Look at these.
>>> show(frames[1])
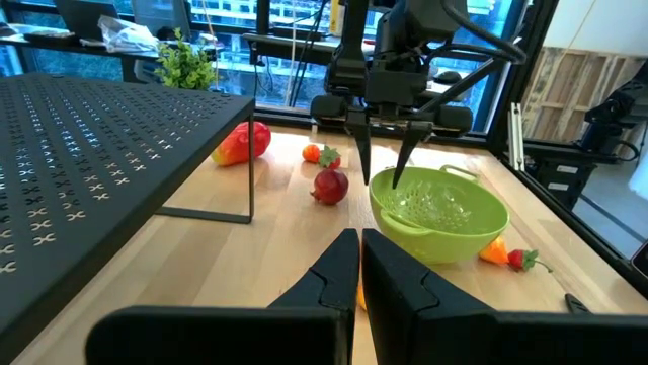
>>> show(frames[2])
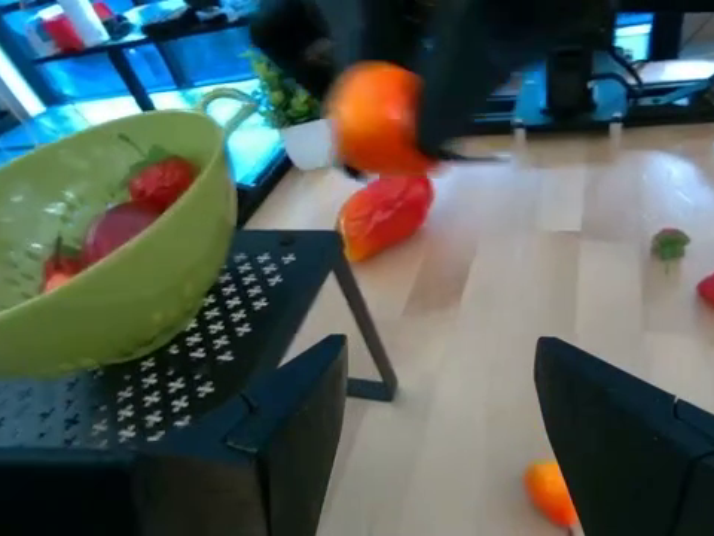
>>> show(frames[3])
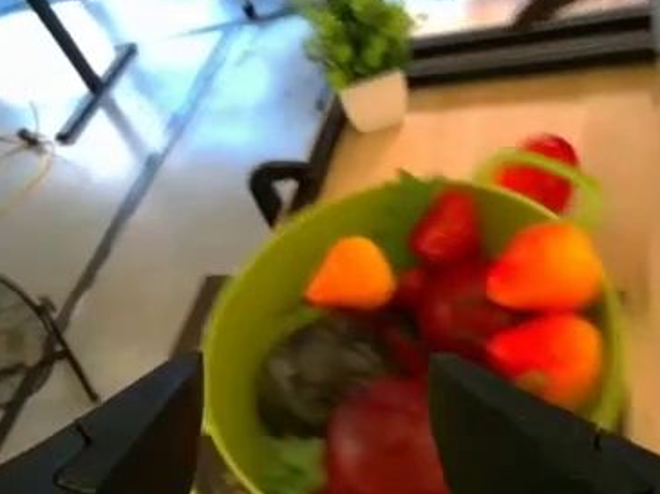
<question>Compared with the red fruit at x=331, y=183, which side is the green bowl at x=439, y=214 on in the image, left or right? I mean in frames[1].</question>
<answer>right</answer>
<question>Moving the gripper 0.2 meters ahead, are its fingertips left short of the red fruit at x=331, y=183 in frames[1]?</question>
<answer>yes</answer>
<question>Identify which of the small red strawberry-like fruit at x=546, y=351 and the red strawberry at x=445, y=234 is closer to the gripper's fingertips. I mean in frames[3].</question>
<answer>the small red strawberry-like fruit</answer>
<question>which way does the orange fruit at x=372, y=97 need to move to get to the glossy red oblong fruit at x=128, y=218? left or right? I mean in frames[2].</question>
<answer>left</answer>
